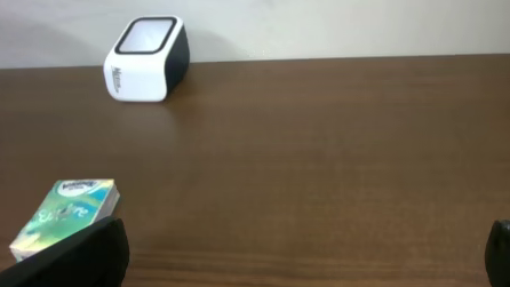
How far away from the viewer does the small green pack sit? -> Roughly 30.5 cm
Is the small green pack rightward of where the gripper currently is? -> No
